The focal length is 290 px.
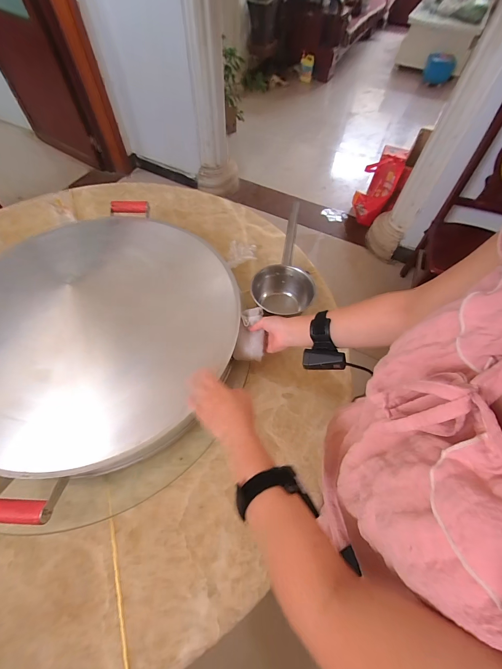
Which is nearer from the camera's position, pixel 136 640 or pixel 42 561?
pixel 136 640

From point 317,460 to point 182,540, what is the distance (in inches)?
11.39

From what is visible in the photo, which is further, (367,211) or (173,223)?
(367,211)

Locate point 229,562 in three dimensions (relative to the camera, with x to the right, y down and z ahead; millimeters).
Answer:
(-38, 395, 499)

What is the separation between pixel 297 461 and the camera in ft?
1.901

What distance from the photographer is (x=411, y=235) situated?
5.674 ft

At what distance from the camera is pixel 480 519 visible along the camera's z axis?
0.154 metres

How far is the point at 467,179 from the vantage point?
1.326m

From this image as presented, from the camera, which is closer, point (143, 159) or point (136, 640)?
point (136, 640)

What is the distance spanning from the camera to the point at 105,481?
0.571m

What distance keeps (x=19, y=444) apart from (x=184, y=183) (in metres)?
2.206

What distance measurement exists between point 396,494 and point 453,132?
1.723m

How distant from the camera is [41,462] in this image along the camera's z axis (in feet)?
1.533

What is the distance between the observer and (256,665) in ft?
3.370

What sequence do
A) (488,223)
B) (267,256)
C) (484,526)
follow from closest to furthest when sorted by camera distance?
(484,526) < (267,256) < (488,223)

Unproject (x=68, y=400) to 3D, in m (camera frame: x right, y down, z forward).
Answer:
(-0.328, 0.119, 0.518)

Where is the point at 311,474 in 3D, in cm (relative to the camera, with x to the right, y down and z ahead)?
(11.8, 27.6, 56.8)

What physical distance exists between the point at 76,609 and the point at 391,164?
2.286 m

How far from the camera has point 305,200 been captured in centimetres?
214.5

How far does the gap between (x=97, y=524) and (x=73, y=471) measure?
0.440 ft

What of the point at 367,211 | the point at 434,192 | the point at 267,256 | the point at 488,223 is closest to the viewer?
the point at 267,256

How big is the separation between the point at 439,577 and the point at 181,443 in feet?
1.633

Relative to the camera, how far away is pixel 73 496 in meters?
0.548
